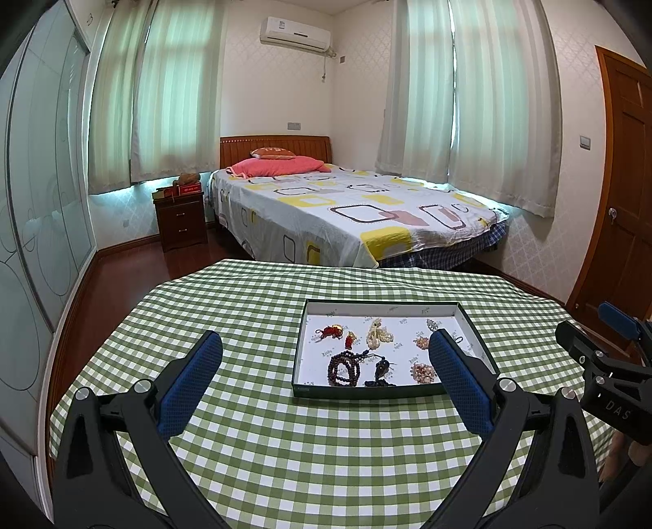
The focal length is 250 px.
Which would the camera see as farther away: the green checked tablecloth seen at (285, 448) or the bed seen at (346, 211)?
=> The bed is farther.
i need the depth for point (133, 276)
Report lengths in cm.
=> Around 154.3 cm.
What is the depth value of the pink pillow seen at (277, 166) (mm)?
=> I'd say 2156 mm.
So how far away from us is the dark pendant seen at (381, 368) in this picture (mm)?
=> Roughly 368 mm from the viewpoint.
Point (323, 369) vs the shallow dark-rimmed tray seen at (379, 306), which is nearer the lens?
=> The closer one is point (323, 369).
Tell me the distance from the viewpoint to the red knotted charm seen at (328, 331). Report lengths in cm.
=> Roughly 45.0 cm.
